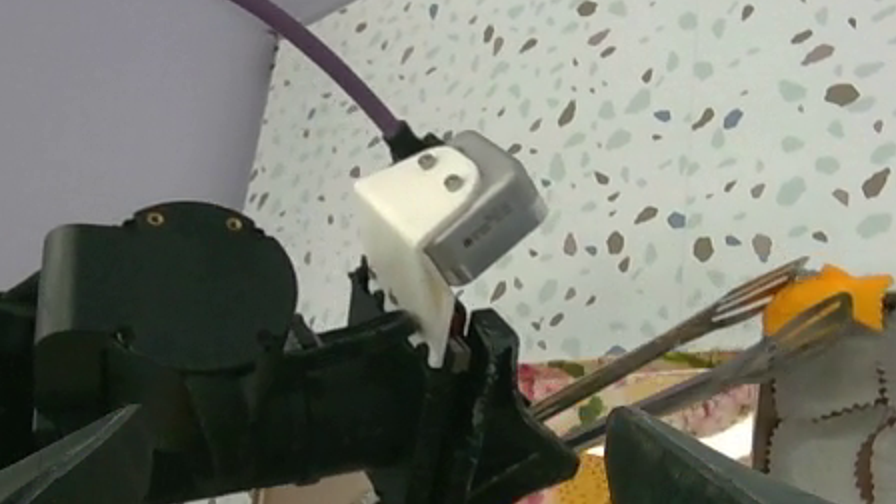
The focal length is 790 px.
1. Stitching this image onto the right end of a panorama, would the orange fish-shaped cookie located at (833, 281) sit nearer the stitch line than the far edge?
No.
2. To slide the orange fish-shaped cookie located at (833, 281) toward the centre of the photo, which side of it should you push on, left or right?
Right.
